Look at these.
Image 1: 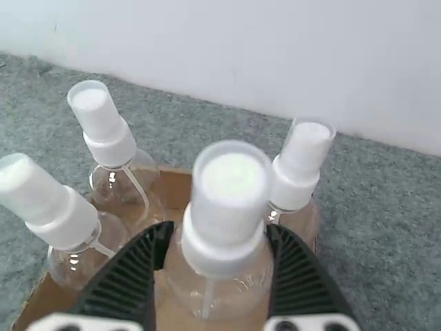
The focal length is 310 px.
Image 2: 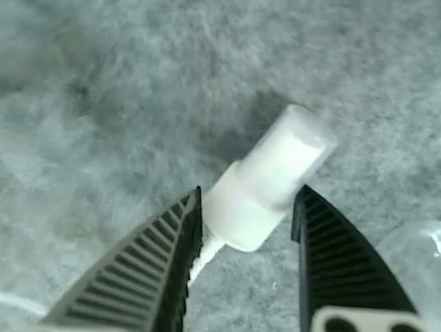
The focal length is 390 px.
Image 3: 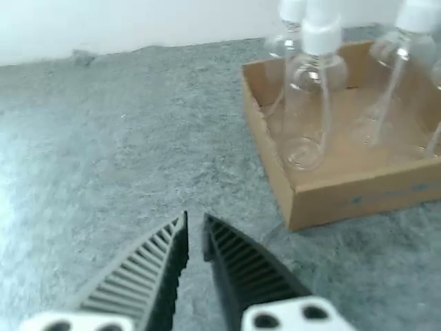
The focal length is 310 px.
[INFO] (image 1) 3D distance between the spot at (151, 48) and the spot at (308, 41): 0.170 m
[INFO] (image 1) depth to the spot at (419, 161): 0.314 m
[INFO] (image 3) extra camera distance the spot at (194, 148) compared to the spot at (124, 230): 0.051 m
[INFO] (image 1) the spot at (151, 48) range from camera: 0.347 m
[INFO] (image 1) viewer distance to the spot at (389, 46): 0.270 m
